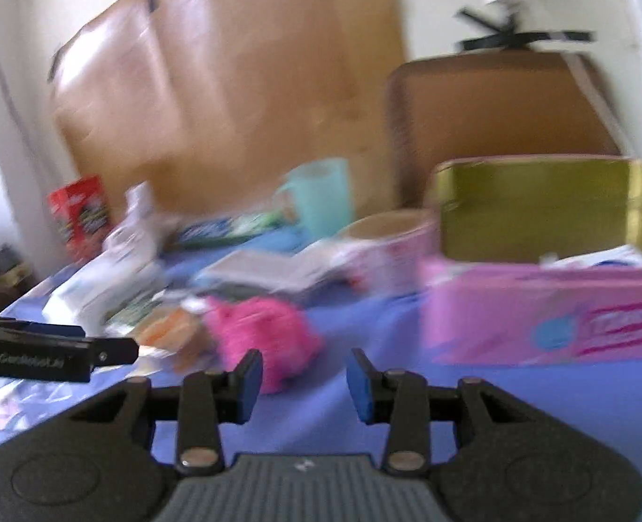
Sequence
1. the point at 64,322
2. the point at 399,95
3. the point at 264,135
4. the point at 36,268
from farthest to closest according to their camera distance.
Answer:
1. the point at 36,268
2. the point at 264,135
3. the point at 399,95
4. the point at 64,322

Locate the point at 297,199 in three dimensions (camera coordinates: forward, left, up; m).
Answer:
(0.484, 0.033, 0.087)

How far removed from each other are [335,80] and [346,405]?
460 millimetres

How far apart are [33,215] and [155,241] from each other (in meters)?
0.51

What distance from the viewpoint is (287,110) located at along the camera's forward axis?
52.3cm

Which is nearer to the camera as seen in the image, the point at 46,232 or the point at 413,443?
the point at 413,443

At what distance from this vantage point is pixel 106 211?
1.874 ft

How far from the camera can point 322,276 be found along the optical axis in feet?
1.07

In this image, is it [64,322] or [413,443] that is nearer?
[413,443]

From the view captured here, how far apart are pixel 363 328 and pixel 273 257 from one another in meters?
0.14

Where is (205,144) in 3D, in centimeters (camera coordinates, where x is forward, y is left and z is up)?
(58.7, 20.8, 21.3)

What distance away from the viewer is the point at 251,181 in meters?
0.60

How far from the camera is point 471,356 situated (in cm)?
20.3

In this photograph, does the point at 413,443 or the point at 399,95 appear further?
the point at 399,95

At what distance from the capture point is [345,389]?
0.692ft

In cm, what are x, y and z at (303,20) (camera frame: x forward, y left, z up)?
(44.6, 2.2, 36.8)

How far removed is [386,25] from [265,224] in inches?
14.29

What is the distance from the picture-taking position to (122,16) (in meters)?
0.49

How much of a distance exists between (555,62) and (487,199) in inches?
9.52

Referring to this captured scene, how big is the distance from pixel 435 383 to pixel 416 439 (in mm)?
154

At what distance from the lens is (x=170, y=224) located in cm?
64.0

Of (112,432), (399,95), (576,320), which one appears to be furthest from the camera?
(399,95)

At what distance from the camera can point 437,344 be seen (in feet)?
0.70
